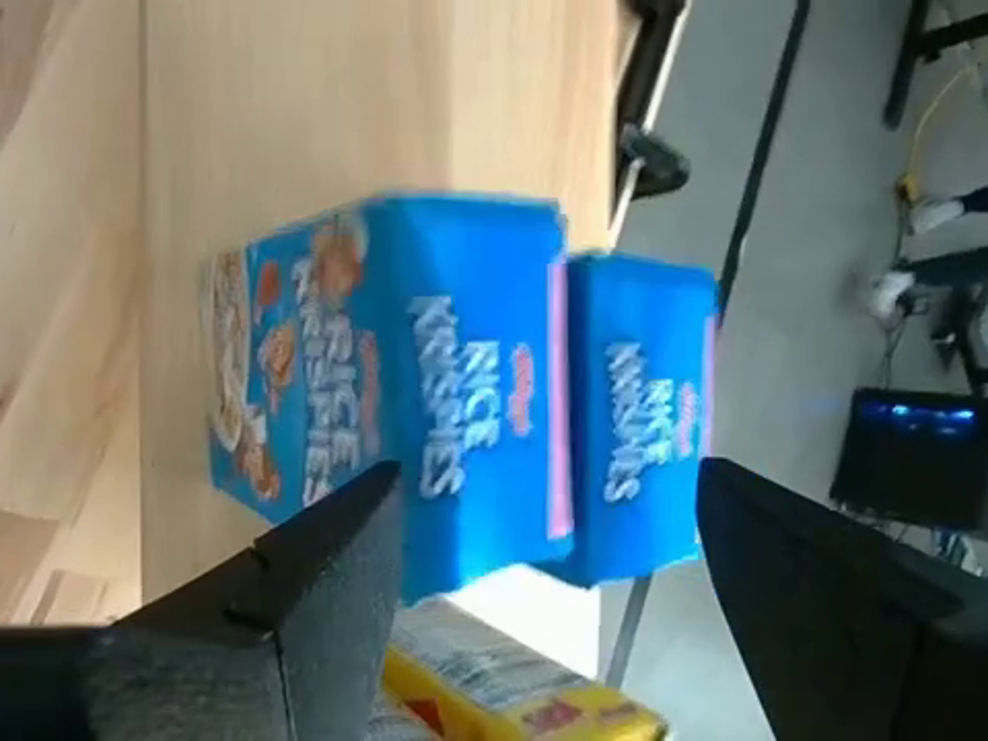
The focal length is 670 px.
Should the hand be moved left or right to match up with the yellow carton at <486, 690>?
a: left
b: right
=> a
fingertips to the yellow carton at <486, 690>, forward component along the gripper's pointing direction only?
a: 6.4 cm
b: 12.7 cm
c: 3.2 cm
=> c
Gripper-to-blue carton at <641, 301> alignment offset, please.
a: right 2.0 cm, up 2.0 cm
b: left 2.0 cm, up 2.0 cm
=> a
how far forward must the claw go to be level with the blue carton at <641, 301>
a: 8.7 cm
b: 4.4 cm
c: 2.2 cm
=> b
Before grasping, in my camera's picture, do I need to go up or down to point straight at the yellow carton at <486, 690>?
a: down
b: up
=> a
